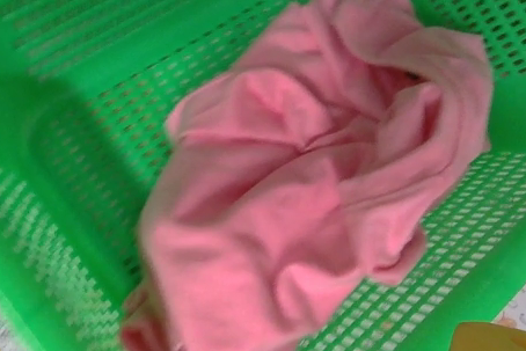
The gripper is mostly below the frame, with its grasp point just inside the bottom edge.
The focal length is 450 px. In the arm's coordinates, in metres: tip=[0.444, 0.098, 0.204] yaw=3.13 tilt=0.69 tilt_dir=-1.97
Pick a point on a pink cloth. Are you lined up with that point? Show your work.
Pink cloth: at (316, 152)
Where the gripper would land if lowered vertically: (131, 295)
Gap right in the image ≈ 0.104 m
Gap up in the image ≈ 0.081 m
Image right, in the arm's axes = (cos(yaw), sin(yaw)) = (cos(3.13), sin(3.13)) = (-1.000, 0.012)
Image up, in the arm's axes = (-sin(yaw), cos(yaw)) = (-0.012, -1.000)
Move = gap right × image right + gap up × image up = 0.104 × (-1.000, 0.012) + 0.081 × (-0.012, -1.000) = (-0.105, -0.080) m
Target = tip + move = (0.444, 0.098) + (-0.105, -0.080) = (0.339, 0.018) m
Length of the move = √((-0.105)² + (-0.080)²) = 0.132 m
Lined up (within 0.02 m)? 0.132 ≥ 0.02, so no
